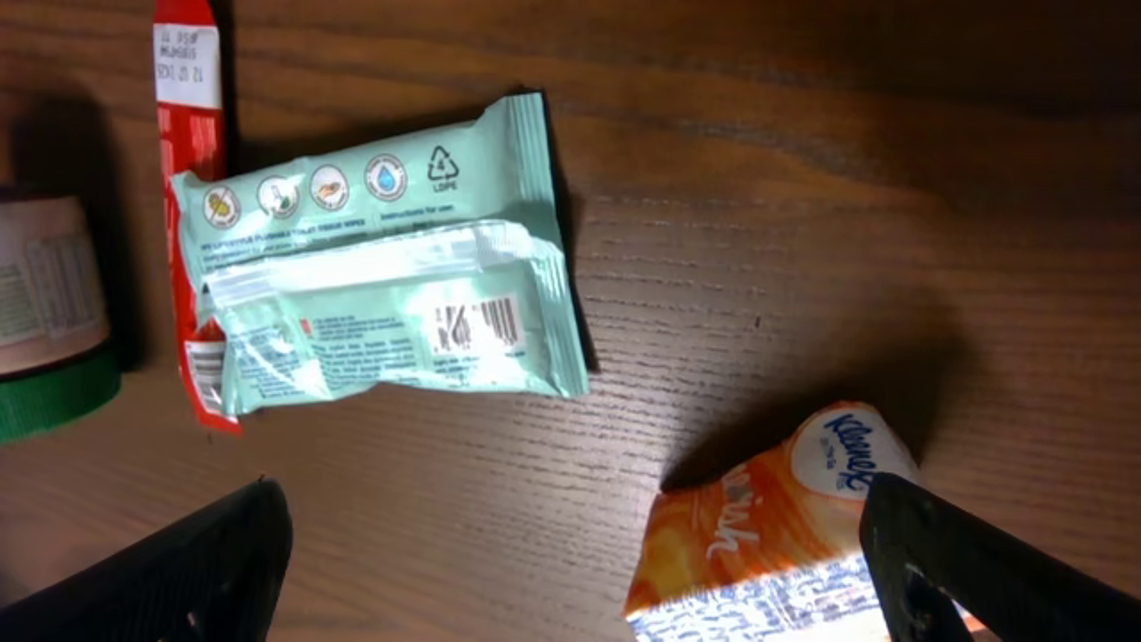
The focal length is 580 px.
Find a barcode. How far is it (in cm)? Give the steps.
Pixel: (476, 327)
Edge pixels: (437, 327), (519, 322)
Apparent size = √((519 − 437)² + (327 − 322)²) = 82 px
Physical size ≈ 2.5 cm
Depth = focal length × physical size ÷ apparent size = 580 × 2.5 ÷ 82 = 17.7 cm
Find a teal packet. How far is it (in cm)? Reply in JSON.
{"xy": [434, 309], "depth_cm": 16.9}
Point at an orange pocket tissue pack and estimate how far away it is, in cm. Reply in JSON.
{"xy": [751, 573], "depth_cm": 12.4}
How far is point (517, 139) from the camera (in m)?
0.160
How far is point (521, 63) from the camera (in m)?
0.160
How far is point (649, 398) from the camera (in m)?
0.175
